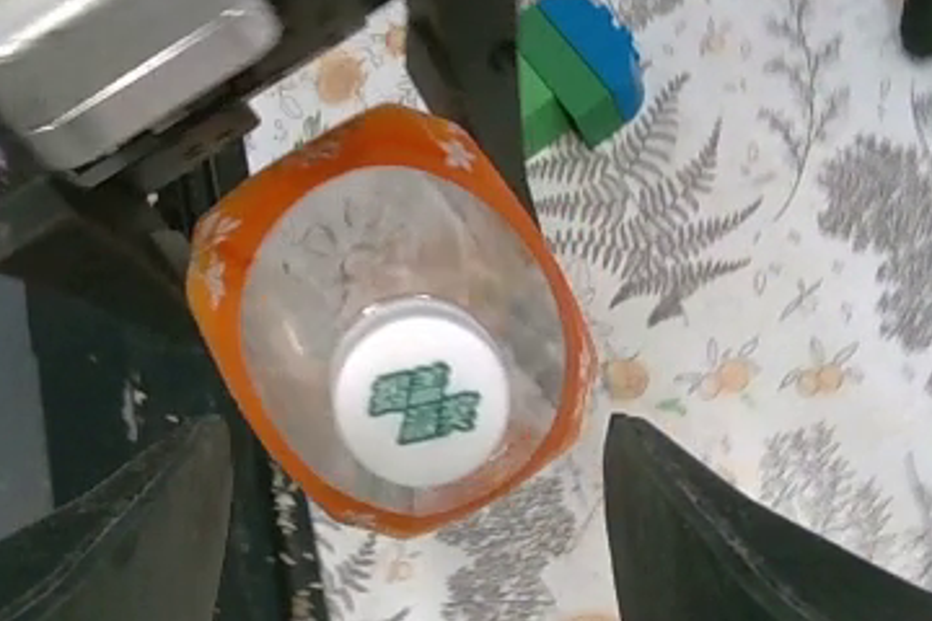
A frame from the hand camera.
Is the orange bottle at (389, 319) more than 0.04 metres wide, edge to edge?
Yes.
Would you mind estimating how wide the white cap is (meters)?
0.028 metres.
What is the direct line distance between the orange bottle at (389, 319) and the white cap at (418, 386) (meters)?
0.012 metres.
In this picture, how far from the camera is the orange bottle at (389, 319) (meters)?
0.167 metres.
